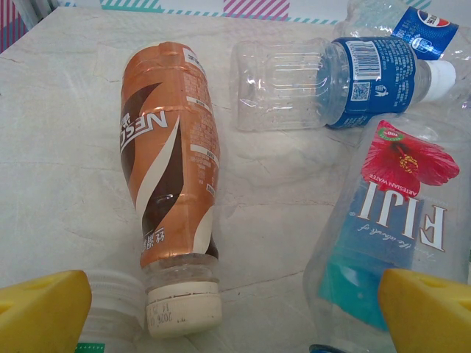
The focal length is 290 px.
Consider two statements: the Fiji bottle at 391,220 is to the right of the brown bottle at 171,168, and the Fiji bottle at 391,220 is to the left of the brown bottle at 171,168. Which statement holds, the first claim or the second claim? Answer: The first claim
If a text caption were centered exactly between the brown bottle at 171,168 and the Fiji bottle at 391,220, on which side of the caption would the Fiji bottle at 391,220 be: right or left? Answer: Right
